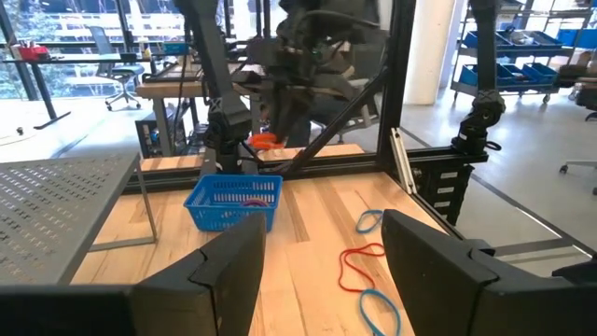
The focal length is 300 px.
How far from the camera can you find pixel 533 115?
4219mm

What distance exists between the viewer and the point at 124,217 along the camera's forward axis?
550mm

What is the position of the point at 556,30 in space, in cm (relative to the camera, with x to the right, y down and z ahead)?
(385.6, -211.5, 450.4)

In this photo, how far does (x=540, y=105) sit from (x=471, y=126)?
207.15 inches

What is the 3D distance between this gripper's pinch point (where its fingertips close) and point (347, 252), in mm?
377

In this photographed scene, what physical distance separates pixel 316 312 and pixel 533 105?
5.77 m

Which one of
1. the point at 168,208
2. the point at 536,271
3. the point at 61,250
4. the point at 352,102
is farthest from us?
the point at 536,271

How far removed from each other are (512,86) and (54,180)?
16.567 ft

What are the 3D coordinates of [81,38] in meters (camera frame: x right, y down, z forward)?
(-2.521, -1.523, 3.444)

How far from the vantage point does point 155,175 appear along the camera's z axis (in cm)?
68.0

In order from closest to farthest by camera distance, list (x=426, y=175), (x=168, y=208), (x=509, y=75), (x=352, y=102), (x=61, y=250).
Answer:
(x=61, y=250) → (x=168, y=208) → (x=352, y=102) → (x=426, y=175) → (x=509, y=75)

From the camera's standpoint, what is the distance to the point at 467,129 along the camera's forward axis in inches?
29.29

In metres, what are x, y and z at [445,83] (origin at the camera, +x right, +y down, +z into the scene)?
(2.120, -1.276, 4.390)

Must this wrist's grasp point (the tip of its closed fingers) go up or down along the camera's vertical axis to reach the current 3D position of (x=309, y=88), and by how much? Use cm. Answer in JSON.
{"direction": "up", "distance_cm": 12.8}

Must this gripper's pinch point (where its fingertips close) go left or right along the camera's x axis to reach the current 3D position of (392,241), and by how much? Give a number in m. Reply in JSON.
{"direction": "right", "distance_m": 0.020}

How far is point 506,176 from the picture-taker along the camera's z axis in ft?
8.50

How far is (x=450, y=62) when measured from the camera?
4.17 m

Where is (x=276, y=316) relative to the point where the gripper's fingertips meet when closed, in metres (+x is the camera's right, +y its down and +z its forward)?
(-0.039, 0.157, 0.253)

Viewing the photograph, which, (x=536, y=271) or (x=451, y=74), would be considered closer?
(x=536, y=271)

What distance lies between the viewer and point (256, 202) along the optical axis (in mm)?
570

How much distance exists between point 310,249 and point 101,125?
399.9 cm

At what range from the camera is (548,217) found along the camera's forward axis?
2.04 m

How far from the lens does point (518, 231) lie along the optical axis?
6.262 ft

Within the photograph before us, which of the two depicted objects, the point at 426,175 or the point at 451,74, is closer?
the point at 426,175

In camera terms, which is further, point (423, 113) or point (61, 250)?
point (423, 113)

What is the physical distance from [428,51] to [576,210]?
251.9 cm

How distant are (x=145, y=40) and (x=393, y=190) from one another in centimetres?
382.1
